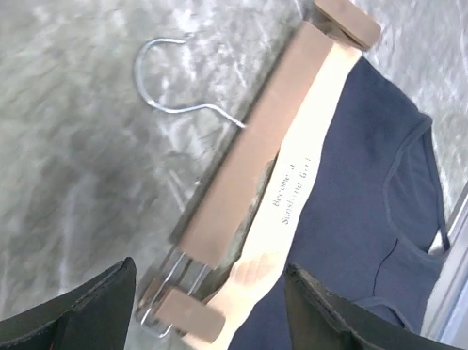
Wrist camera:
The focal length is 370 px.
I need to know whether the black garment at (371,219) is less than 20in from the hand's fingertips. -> Yes
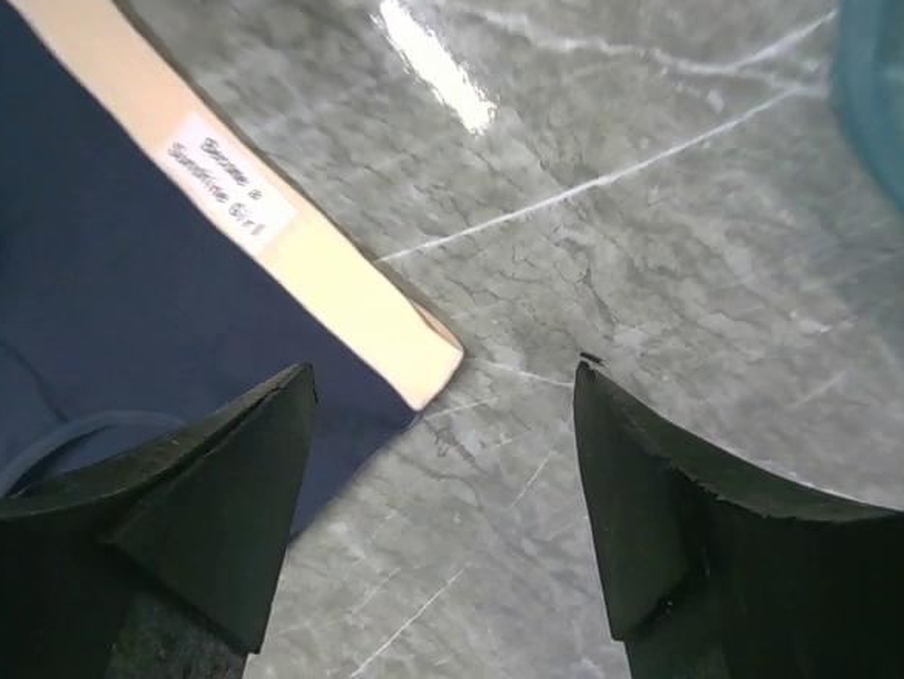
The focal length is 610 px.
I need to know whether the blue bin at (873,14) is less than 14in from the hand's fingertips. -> Yes
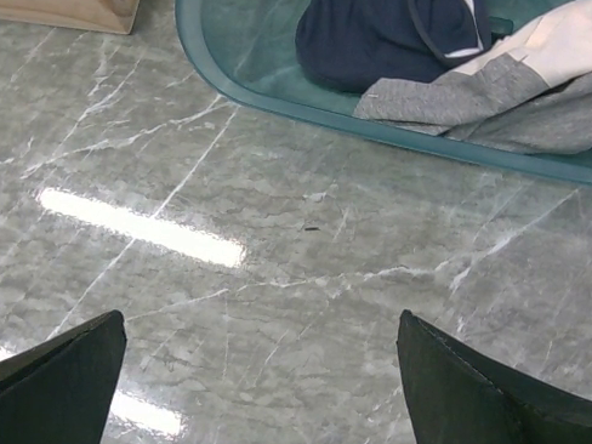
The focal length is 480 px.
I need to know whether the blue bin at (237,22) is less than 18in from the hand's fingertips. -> Yes
